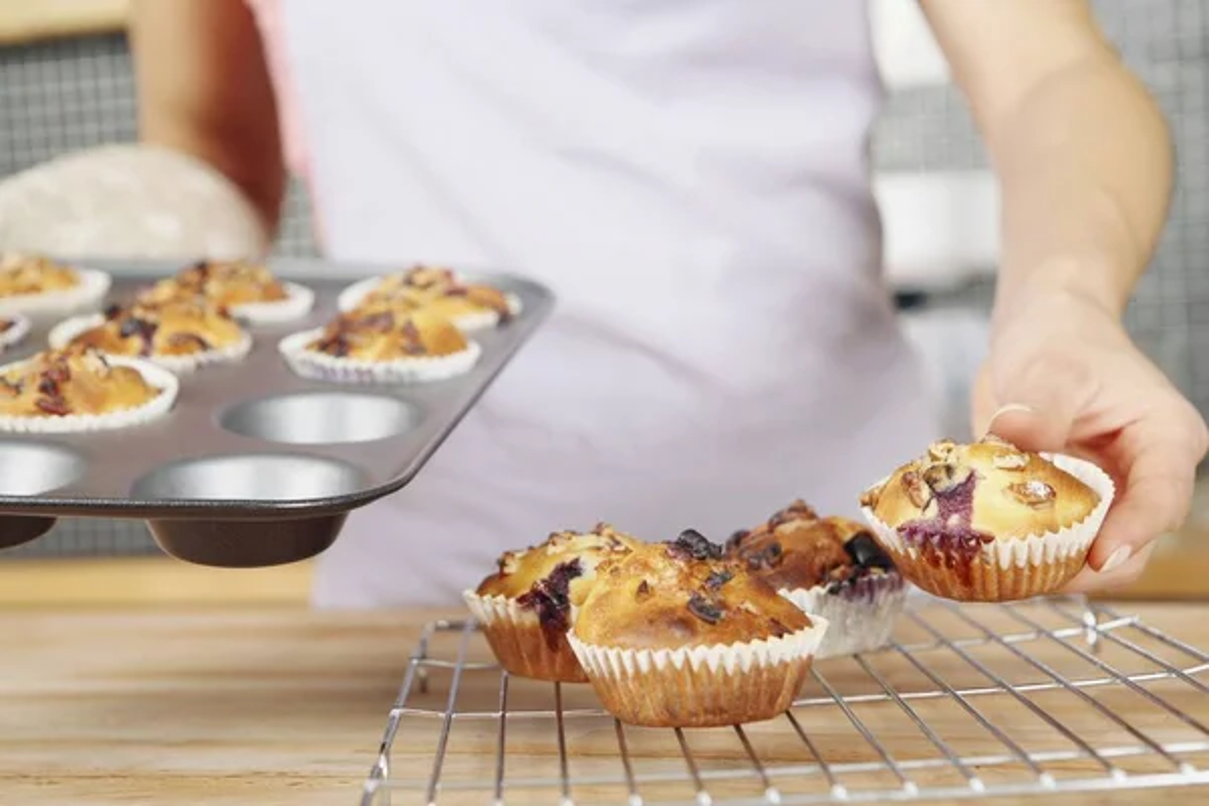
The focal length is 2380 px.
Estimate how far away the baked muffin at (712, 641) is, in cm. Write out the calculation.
Endpoints: (567, 631), (825, 631)
Actual span ≈ 7.0 cm
Span in pixels = 825 − 567 = 258 px
Depth = focal length × actual span / span in pixels = 2380 × 7.0 / 258 = 64.6 cm
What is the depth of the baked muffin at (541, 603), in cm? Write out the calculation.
Endpoints: (602, 523), (540, 680)
Actual span ≈ 4.9 cm
Span in pixels = √((602 − 540)² + (680 − 523)²) = 169 px
Depth = focal length × actual span / span in pixels = 2380 × 4.9 / 169 = 69.0 cm
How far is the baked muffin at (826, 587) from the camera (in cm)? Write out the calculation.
Endpoints: (774, 513), (887, 642)
Actual span ≈ 5.2 cm
Span in pixels = √((887 − 774)² + (642 − 513)²) = 171 px
Depth = focal length × actual span / span in pixels = 2380 × 5.2 / 171 = 72.4 cm
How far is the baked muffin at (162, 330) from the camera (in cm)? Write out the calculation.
Endpoints: (52, 346), (245, 327)
Actual span ≈ 6.8 cm
Span in pixels = √((245 − 52)² + (346 − 327)²) = 194 px
Depth = focal length × actual span / span in pixels = 2380 × 6.8 / 194 = 83.4 cm
